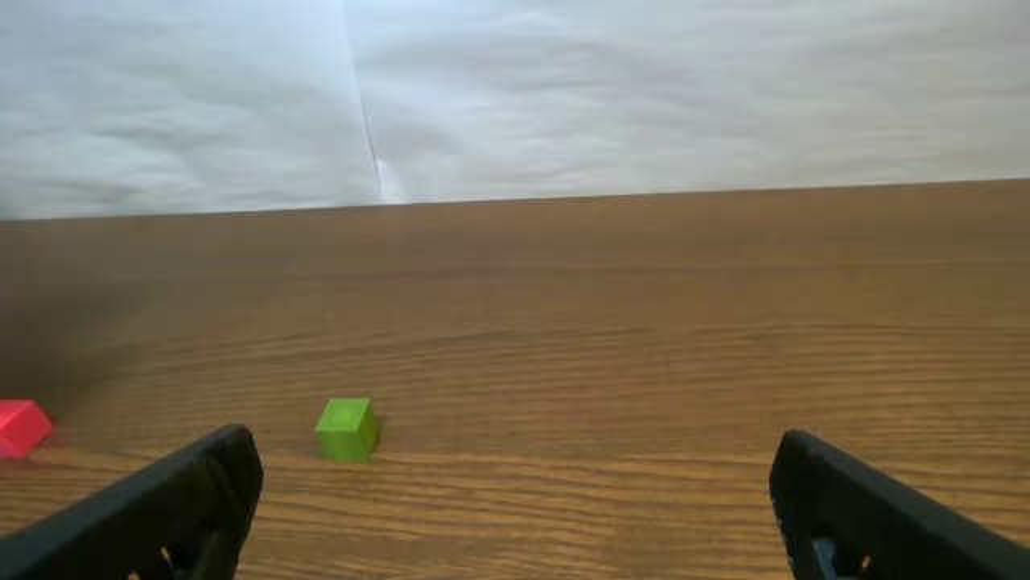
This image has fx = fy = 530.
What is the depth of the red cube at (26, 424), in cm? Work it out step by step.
Physical span: about 3.6 cm
Edges: (26, 400), (26, 455)
Apparent span = 455 - 400 = 55 px
Distance from the camera = focal length * physical span / apparent span = 530 * 3.6 / 55 = 34.7 cm
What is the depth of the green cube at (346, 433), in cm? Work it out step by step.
Physical span: about 3.6 cm
Edges: (346, 398), (346, 459)
Apparent span = 459 - 398 = 61 px
Distance from the camera = focal length * physical span / apparent span = 530 * 3.6 / 61 = 31.3 cm
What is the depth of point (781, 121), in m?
0.564
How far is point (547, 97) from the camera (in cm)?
57.0
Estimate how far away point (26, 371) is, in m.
0.421
